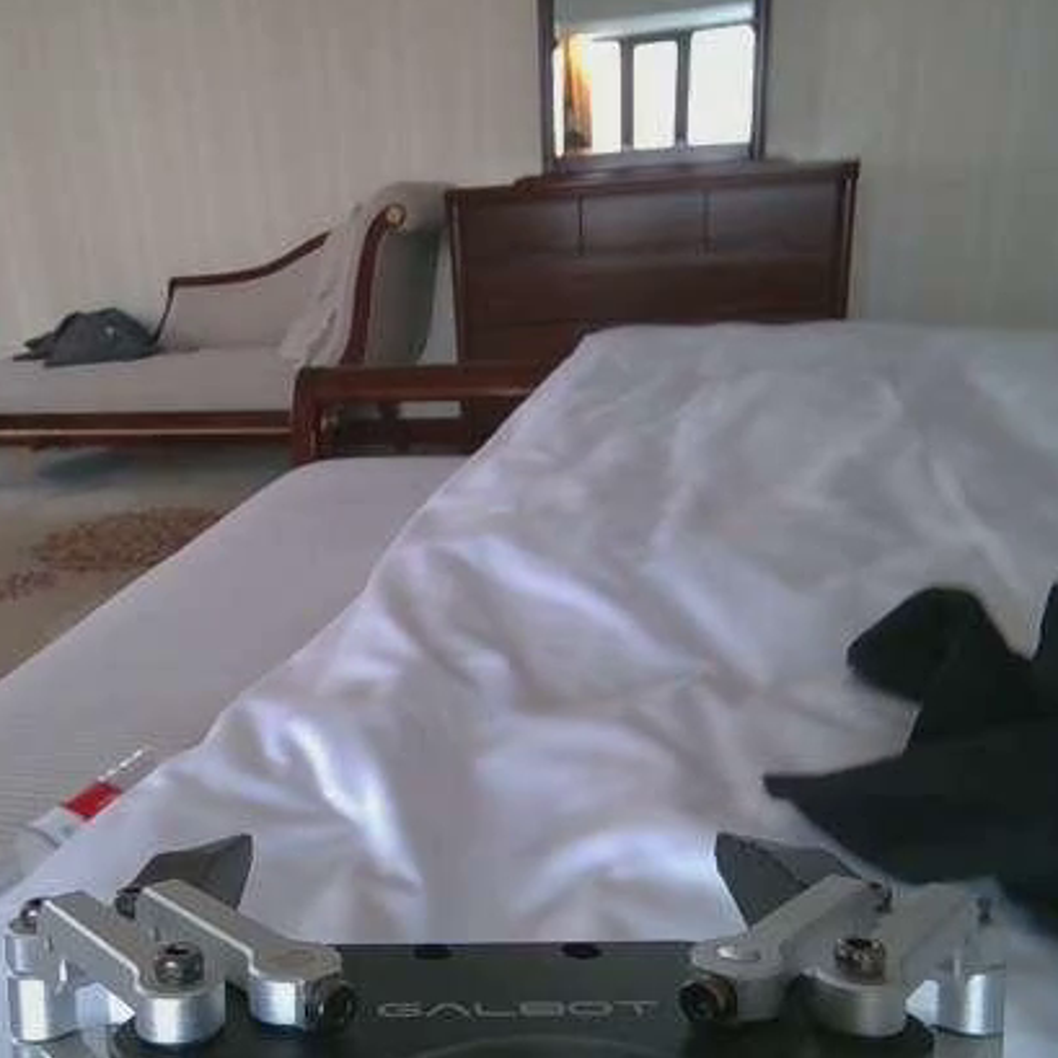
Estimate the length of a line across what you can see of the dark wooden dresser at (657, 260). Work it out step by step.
Real span ≈ 113.3 cm
Opposite edges: (455, 275), (850, 247)
Span in the image = sqrt((850 - 455)^2 + (275 - 247)^2) = 396 px
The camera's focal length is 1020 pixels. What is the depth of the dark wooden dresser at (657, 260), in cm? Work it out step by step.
Distance = focal length * real span / span in the image = 1020 * 113.3 / 396 = 291.8 cm
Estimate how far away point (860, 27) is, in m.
3.005
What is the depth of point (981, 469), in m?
0.795
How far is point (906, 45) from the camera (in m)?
2.995
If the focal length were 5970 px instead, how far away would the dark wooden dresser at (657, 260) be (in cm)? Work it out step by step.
Distance = focal length * real span / span in the image = 5970 * 113.3 / 396 = 1708.1 cm
